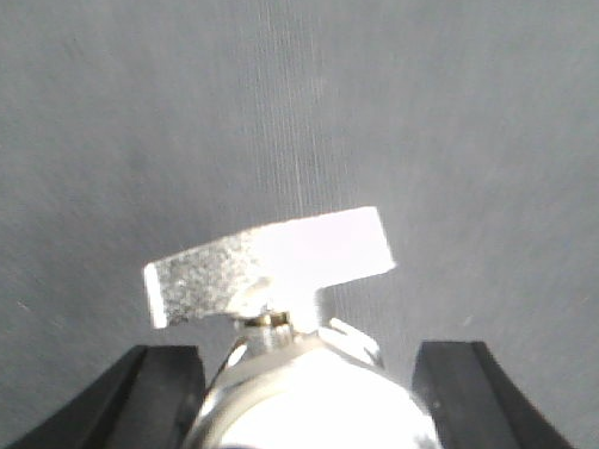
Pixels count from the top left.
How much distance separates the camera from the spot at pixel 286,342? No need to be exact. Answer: The spot at pixel 286,342 sits about 4 inches away.
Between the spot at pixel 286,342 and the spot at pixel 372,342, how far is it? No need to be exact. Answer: About 6 inches, straight-line.
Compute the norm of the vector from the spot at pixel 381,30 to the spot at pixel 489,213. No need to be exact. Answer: Best guess: 4 inches.
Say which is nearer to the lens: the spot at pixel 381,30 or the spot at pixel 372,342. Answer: The spot at pixel 372,342.
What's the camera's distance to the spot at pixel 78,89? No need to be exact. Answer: Estimated at 12 inches.
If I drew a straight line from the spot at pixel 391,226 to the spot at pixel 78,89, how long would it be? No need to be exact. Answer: I get 7 inches.
